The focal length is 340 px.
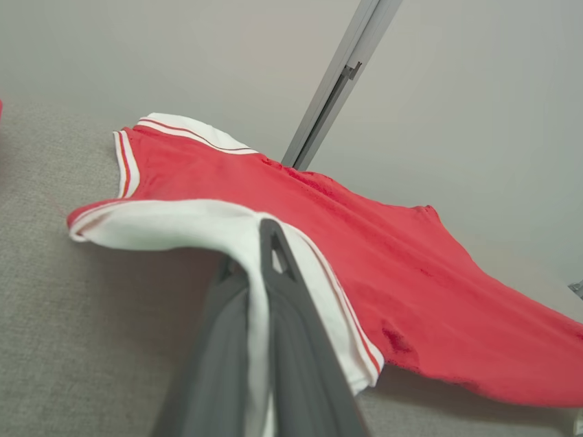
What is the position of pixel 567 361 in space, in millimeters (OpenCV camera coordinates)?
(221, 115, 280)

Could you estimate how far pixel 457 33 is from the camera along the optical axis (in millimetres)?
633

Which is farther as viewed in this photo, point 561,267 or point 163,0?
point 561,267

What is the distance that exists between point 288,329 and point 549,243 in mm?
1230

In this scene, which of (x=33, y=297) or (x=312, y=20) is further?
(x=312, y=20)

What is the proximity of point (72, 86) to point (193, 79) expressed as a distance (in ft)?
0.716

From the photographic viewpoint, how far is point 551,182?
891 millimetres

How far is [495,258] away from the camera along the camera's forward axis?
50.6 centimetres

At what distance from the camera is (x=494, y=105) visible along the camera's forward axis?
0.736 metres

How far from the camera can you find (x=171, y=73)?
0.583m

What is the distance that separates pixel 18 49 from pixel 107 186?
497 mm

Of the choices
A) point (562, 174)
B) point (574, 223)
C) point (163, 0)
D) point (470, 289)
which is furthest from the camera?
point (574, 223)

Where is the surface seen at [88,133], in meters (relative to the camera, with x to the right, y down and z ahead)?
(-0.190, -0.080, 0.298)

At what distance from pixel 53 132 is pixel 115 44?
14.11 inches

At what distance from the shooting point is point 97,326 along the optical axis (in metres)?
0.161

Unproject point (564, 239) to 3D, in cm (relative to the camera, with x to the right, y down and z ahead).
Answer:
(81.0, 6.3, 103.6)

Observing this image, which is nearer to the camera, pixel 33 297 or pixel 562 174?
pixel 33 297

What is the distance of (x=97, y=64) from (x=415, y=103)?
2.020 feet

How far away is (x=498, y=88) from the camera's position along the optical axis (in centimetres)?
71.3

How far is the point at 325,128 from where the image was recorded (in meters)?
0.704

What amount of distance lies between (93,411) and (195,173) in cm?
19.5

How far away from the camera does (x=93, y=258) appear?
0.188 metres

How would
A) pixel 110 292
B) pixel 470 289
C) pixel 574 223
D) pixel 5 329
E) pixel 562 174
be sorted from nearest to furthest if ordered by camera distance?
1. pixel 5 329
2. pixel 110 292
3. pixel 470 289
4. pixel 562 174
5. pixel 574 223
